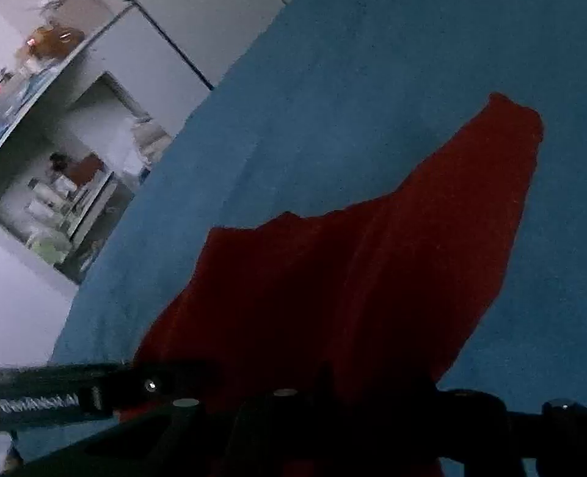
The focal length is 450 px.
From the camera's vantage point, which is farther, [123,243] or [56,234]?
[56,234]

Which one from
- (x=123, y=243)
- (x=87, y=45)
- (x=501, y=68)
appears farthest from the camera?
(x=87, y=45)

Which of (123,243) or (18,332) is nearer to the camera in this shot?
(123,243)

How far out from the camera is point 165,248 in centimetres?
66.9

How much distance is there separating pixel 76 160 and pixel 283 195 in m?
1.136

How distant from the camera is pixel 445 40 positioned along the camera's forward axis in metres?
0.572

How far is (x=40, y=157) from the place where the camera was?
4.349 feet

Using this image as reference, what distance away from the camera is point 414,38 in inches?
24.78

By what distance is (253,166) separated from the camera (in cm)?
65.9

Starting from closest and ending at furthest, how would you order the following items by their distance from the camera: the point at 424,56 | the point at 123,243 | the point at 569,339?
the point at 569,339 < the point at 424,56 < the point at 123,243

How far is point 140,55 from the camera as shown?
105.8 cm

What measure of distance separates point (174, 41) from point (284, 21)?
304 millimetres

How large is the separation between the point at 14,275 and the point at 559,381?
1.513m

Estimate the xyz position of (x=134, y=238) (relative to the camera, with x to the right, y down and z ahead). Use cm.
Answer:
(-28.2, -0.4, 76.7)

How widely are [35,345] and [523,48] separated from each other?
160.1cm

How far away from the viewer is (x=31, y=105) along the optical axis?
0.994 meters

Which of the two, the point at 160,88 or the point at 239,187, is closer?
the point at 239,187

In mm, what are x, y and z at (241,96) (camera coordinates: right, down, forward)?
(-111, -288, 890)

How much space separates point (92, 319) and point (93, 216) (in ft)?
2.284

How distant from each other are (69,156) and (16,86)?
0.338 metres

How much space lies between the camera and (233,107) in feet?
2.853

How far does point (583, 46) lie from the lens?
397 millimetres

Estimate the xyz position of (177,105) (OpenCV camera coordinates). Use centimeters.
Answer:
(-31.4, -35.1, 114.5)
